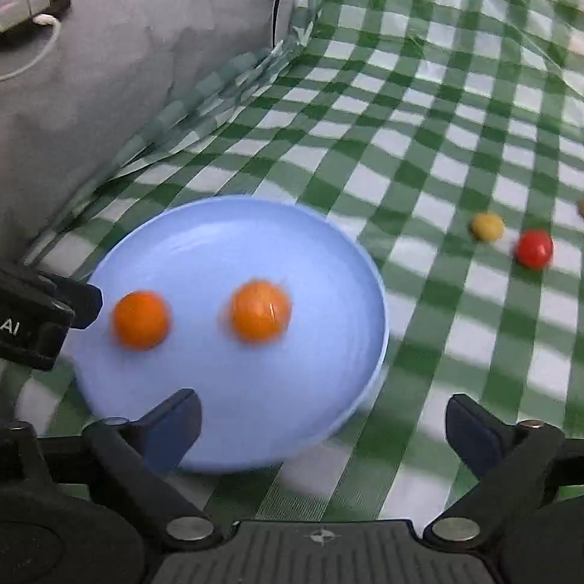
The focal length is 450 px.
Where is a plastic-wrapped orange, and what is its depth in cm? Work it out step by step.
Pixel: (259, 305)
Edges: (260, 280), (260, 342)
Apparent span = 342 − 280 = 62 px
True span ≈ 3.7 cm
Distance from the camera = focal length × true span ÷ apparent span = 450 × 3.7 ÷ 62 = 26.9 cm
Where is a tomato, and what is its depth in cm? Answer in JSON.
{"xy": [533, 251], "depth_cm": 32.6}
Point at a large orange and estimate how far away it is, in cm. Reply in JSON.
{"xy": [141, 316], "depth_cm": 25.9}
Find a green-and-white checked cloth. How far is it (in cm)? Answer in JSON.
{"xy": [516, 52], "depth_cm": 46.0}
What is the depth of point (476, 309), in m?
0.31
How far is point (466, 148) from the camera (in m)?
0.42
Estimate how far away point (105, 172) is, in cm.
34.4
